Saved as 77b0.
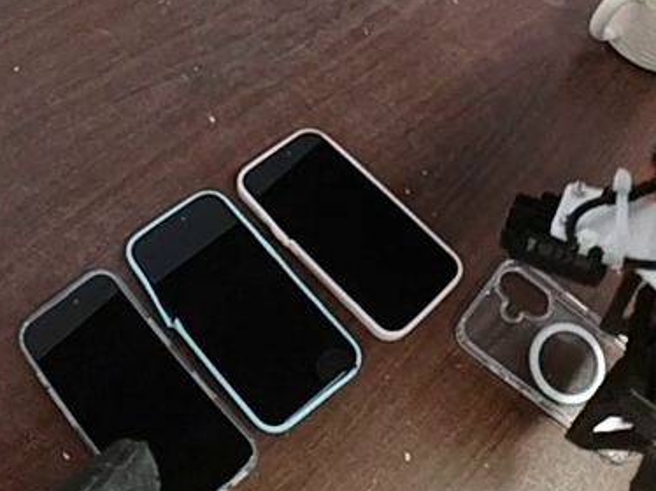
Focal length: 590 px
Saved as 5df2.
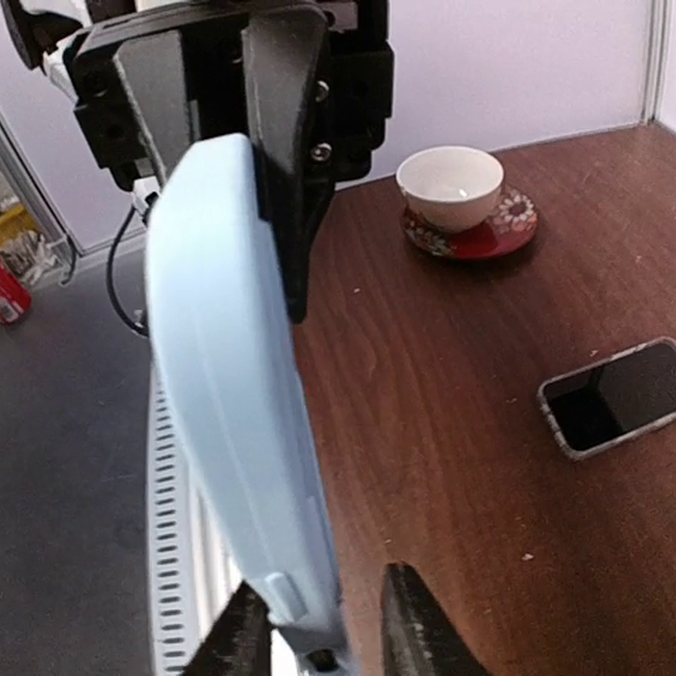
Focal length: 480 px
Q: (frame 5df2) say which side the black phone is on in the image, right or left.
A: Right.
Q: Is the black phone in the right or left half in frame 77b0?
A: Left.
